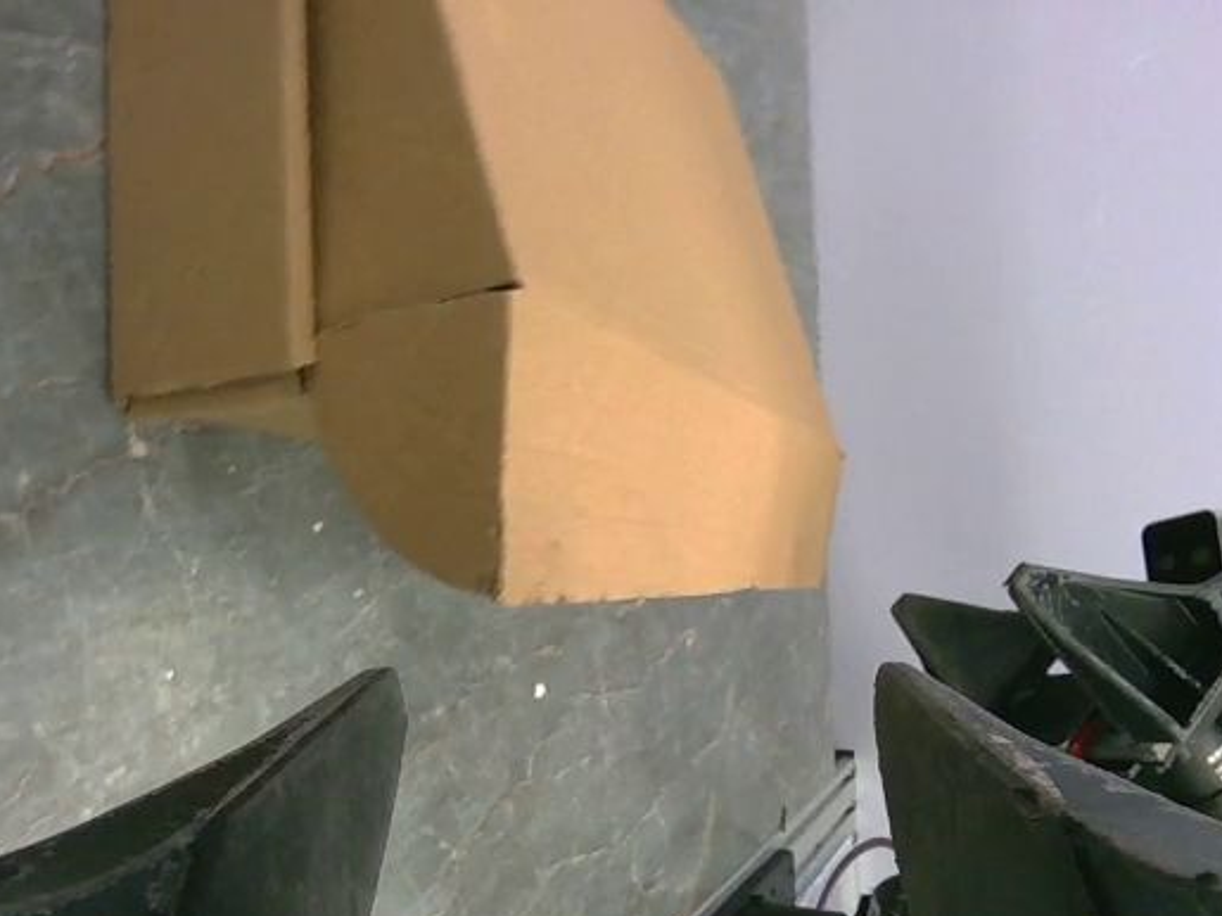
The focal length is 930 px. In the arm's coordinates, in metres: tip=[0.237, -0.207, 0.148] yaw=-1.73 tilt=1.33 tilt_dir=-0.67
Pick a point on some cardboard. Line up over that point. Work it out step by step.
Cardboard: pixel (556, 378)
Where the gripper would land: (84, 690)
Error right in the image ≈ 0.018 m
Error up in the image ≈ 0.062 m
Image right, in the arm's axes = (cos(yaw), sin(yaw)) = (cos(-1.73), sin(-1.73)) = (-0.159, -0.987)
Image up, in the arm's axes = (-sin(yaw), cos(yaw)) = (0.987, -0.159)
Move = error right · image right + error up · image up = 0.018 · (-0.159, -0.987) + 0.062 · (0.987, -0.159) = (0.058, -0.028) m
New position = tip + move = (0.237, -0.207) + (0.058, -0.028) = (0.295, -0.235) m
Distance to move = √(0.058² + (-0.028)²) = 0.064 m
Lined up before the move (within 0.02 m)? 0.064 ≥ 0.02, so no
